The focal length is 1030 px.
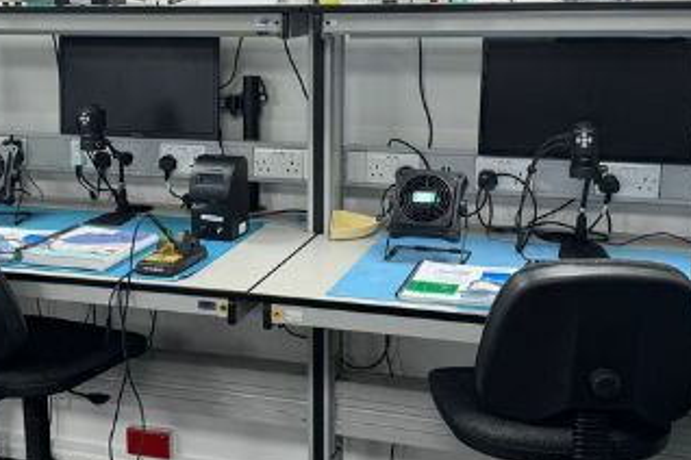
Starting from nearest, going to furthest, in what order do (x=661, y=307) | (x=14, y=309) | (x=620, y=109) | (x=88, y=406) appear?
(x=661, y=307) → (x=14, y=309) → (x=620, y=109) → (x=88, y=406)

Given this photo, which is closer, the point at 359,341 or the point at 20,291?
the point at 20,291

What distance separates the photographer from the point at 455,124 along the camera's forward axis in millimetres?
2875

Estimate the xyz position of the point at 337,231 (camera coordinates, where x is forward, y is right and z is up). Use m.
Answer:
(2.69, -0.02, 0.00)

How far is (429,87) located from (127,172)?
936mm

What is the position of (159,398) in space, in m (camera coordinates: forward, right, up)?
(3.04, -0.56, -0.51)

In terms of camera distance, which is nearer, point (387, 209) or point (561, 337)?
point (561, 337)

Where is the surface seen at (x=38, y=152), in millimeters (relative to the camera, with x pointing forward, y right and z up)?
(3089, -948, 239)

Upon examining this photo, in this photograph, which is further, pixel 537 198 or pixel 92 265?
pixel 537 198

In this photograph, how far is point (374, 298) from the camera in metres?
2.16

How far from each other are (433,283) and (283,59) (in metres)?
1.00

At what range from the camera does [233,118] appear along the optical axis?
9.85 feet

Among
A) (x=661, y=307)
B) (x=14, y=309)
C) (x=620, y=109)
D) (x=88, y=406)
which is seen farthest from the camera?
(x=88, y=406)

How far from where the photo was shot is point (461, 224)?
8.90 ft

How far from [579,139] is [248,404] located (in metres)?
1.14

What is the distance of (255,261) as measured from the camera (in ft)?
8.07

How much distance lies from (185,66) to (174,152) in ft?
0.84

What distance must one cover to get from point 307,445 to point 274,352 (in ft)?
1.07

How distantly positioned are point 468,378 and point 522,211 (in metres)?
0.72

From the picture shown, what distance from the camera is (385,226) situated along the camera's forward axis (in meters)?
2.82

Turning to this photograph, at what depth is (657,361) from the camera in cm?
179

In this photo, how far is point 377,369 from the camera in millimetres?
3010

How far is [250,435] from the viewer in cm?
308
